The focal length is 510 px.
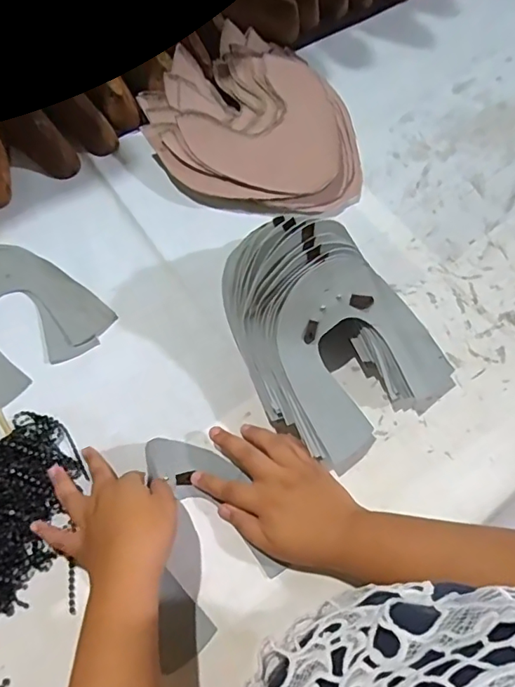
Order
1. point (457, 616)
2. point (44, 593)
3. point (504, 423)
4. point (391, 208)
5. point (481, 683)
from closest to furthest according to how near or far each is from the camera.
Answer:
point (481, 683), point (457, 616), point (44, 593), point (504, 423), point (391, 208)

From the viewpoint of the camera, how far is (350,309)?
1.508 ft

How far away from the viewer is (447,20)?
73.7 cm

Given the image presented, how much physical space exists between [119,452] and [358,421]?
221 millimetres

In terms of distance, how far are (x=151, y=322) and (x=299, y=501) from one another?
0.237 m

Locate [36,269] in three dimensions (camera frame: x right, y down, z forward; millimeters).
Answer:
(-236, -79, 546)

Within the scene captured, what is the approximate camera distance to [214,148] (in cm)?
56.0

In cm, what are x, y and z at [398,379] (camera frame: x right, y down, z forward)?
(13.1, 3.4, 47.3)

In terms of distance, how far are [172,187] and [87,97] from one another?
13.7 cm

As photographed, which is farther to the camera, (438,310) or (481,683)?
(438,310)

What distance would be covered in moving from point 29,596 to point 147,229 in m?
0.372

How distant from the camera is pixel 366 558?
15.16 inches

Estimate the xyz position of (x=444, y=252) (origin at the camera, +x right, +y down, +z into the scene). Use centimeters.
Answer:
(20.9, -10.2, 57.0)

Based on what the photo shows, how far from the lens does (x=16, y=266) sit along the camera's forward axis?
54.7 cm

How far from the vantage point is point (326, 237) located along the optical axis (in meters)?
0.438

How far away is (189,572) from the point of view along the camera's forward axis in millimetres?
430

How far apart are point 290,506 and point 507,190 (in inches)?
17.90

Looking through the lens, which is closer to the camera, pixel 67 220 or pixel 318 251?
pixel 318 251

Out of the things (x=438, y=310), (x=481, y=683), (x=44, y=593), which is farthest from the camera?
(x=438, y=310)

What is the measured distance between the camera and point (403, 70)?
2.279 ft

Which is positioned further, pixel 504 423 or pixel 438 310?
pixel 438 310

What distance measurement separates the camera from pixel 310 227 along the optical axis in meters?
0.425

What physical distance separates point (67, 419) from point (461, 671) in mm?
399
